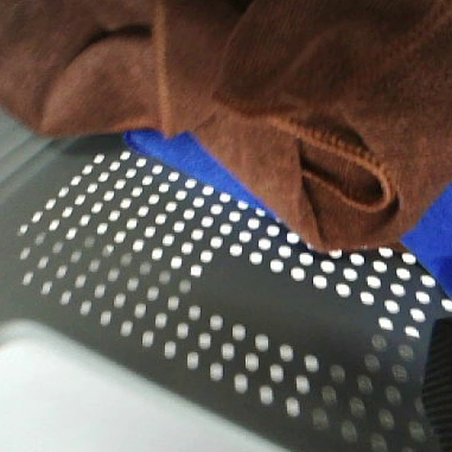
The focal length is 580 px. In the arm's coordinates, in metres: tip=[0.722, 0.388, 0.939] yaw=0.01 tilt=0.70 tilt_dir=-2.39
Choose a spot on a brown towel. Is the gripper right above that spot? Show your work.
Brown towel: pixel (290, 59)
Going straight down, the gripper lands at: (382, 89)
Gap right in the picture ≈ -0.025 m
Gap up in the picture ≈ 0.013 m
Picture right, in the arm's axes = (cos(yaw), sin(yaw)) = (cos(0.01), sin(0.01)) = (1.000, 0.010)
Picture up, in the arm's axes = (-sin(yaw), cos(yaw)) = (-0.010, 1.000)
Move = gap right · picture right + gap up · picture up = -0.025 · (1.000, 0.010) + 0.013 · (-0.010, 1.000) = (-0.025, 0.013) m
New position = tip + move = (0.722, 0.388) + (-0.025, 0.013) = (0.697, 0.401) m
Distance to move = √((-0.025)² + 0.013²) = 0.028 m
Lined up (within 0.02 m)? 0.028 ≥ 0.02, so no
